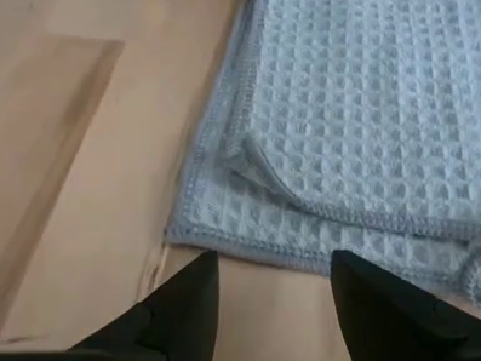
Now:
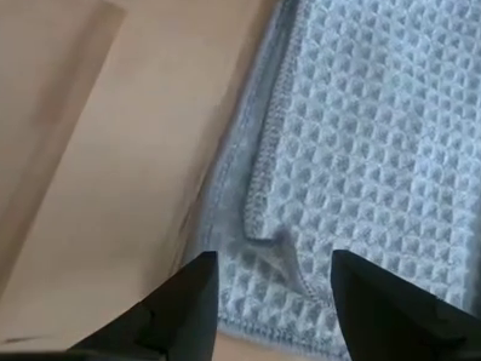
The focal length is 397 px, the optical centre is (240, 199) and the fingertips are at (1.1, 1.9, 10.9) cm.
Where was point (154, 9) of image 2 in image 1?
[145, 36]
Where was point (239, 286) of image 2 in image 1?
[231, 209]
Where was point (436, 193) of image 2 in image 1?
[433, 103]
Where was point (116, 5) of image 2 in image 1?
[118, 40]
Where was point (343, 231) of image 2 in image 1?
[331, 150]
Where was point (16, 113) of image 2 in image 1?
[49, 123]
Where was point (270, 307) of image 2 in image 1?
[267, 226]
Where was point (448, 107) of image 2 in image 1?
[426, 31]
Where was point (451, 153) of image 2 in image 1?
[440, 66]
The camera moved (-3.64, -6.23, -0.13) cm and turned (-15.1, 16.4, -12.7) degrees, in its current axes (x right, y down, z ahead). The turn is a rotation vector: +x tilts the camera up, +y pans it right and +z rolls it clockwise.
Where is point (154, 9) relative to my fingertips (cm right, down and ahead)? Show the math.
In image 1: (145, 36)
Lens distortion: small
With the camera's turn undone = (145, 36) rotated by (15.1, -16.4, 12.7) degrees = (48, -174)
Parallax in y = -174 - 9 = -183 px
Pixels from centre = -174 - 199 = -373 px
Depth = (focal length * move down - pixels from centre * move ahead) / parallax = (397 * (-6.23) - (-373) * (-0.13)) / (-183) = (-2473.31 - 48.49) / (-183) = -2521.8 / (-183) = 13.8 cm
Right of the camera = (x - centre x) * depth / focal length = (154 - 240) * 13.8 / 397 = -3.0 cm
Down from the camera = (y - centre y) * depth / focal length = (9 - 199) * 13.8 / 397 = -6.6 cm
From the fingertips = (right, down, depth) - fingertips = (-3.0, -6.6, 13.8) - (1.1, 1.9, 10.9) = (-4.1, -8.5, 2.9) cm
Would closing now pinch that exact spot? no
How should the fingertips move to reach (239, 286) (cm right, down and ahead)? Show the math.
In image 1: (231, 209)
Lens distortion: small
With the camera's turn undone = (231, 209) rotated by (15.1, -16.4, 12.7) degrees = (122, 85)
Parallax in y = 85 - 286 = -201 px
Pixels from centre = 85 - 199 = -114 px
Depth = (focal length * move down - pixels from centre * move ahead) / parallax = (397 * (-6.23) - (-114) * (-0.13)) / (-201) = (-2473.31 - 14.82) / (-201) = -2488.13 / (-201) = 12.4 cm
Right of the camera = (x - centre x) * depth / focal length = (239 - 240) * 12.4 / 397 = 0.0 cm
Down from the camera = (y - centre y) * depth / focal length = (286 - 199) * 12.4 / 397 = 2.7 cm
From the fingertips = (right, down, depth) - fingertips = (0.0, 2.7, 12.4) - (1.1, 1.9, 10.9) = (-1.1, 0.8, 1.5) cm
Would closing now pinch that exact spot? maybe
